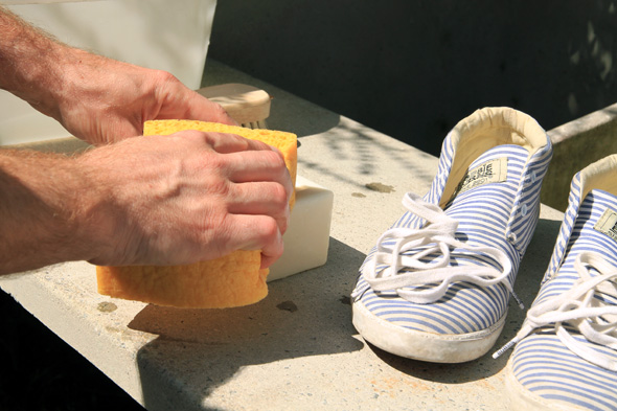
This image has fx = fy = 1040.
> Camera distance of the shoe sole at column 425, row 339, in centimetres? Reply in plain English.
The image puts the shoe sole at column 425, row 339 at a depth of 70.8 centimetres.
> the blue and white striped sneaker at column 456, row 244 how wide
Answer in centimetres. Reply in plain English.
The blue and white striped sneaker at column 456, row 244 is approximately 9.3 centimetres in width.
